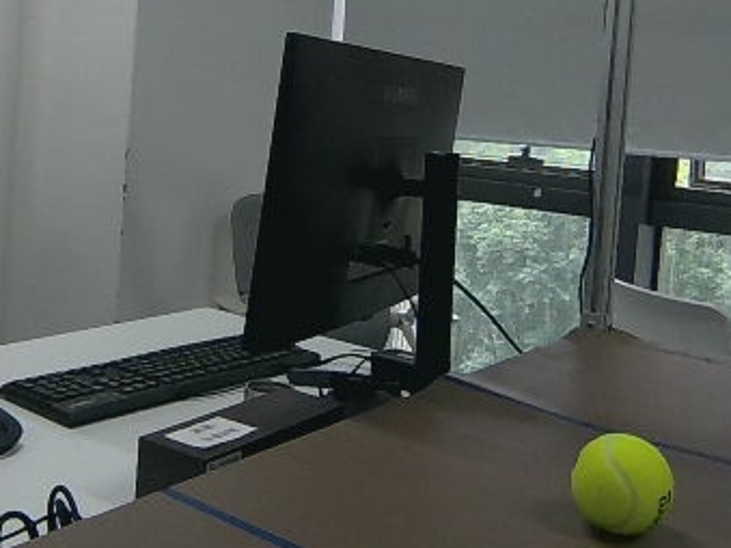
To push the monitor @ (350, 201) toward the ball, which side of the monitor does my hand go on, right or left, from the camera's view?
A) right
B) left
B

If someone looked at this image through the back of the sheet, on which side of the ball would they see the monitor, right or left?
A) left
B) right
B

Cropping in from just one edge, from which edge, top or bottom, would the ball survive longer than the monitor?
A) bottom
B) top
B

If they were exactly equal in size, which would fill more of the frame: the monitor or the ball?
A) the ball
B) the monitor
A

